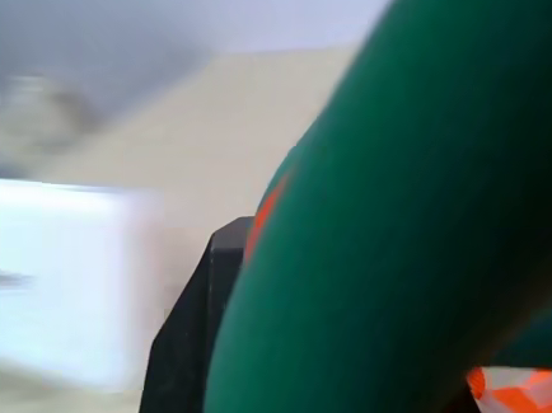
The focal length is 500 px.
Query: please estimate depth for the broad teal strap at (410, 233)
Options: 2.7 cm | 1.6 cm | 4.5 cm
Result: 4.5 cm
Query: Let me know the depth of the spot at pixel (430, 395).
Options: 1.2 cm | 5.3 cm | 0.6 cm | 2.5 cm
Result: 5.3 cm
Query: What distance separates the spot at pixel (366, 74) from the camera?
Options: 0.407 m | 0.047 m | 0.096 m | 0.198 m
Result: 0.047 m
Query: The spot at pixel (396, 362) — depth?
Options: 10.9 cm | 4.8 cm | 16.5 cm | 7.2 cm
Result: 4.8 cm
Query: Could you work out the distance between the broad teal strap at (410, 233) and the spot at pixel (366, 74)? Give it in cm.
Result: 1.5 cm
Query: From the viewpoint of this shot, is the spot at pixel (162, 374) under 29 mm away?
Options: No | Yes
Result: No
